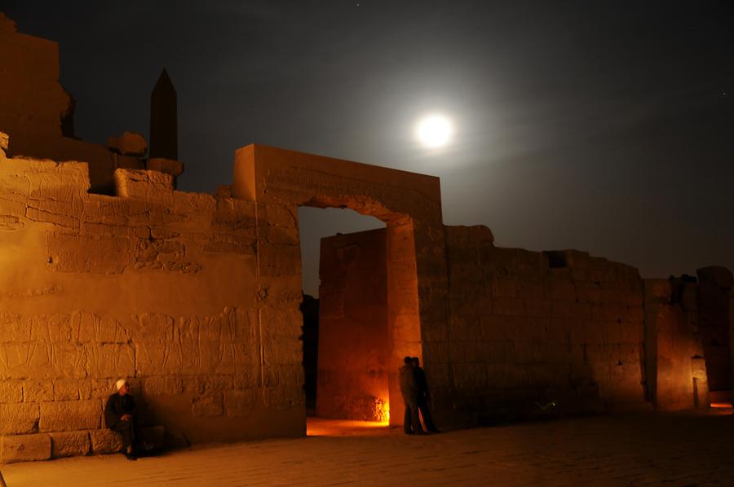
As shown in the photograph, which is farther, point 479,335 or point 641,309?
point 641,309

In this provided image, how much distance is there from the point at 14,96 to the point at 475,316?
770 cm

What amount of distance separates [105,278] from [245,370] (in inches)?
80.9

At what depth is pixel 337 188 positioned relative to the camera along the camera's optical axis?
10.8 meters

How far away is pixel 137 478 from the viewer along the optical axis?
669 centimetres

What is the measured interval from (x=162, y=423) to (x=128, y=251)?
81.0 inches

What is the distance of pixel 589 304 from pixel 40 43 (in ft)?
33.7

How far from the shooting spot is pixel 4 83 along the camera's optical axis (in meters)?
10.7

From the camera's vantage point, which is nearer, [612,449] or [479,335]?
[612,449]

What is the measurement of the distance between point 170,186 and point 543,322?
7.02 metres

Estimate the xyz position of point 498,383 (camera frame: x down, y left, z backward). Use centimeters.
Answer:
(228, -214, -1215)

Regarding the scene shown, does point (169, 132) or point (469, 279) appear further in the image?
point (169, 132)

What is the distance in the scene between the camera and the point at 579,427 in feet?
35.7

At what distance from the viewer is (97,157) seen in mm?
11078

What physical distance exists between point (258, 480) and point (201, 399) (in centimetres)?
266

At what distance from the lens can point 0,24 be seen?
10758 mm

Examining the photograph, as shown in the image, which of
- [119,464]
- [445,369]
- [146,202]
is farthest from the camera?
[445,369]

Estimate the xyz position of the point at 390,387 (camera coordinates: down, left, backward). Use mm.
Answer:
(2242, -362, -11656)

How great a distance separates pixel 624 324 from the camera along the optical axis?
47.3 feet

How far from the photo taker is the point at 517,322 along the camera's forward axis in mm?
12672

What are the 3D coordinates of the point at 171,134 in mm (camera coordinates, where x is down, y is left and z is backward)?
(-2557, 4587, -17578)

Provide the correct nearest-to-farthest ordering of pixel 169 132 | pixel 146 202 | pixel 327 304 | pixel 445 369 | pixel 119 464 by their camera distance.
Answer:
pixel 119 464 < pixel 146 202 < pixel 445 369 < pixel 327 304 < pixel 169 132

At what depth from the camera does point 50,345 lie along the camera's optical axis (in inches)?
320
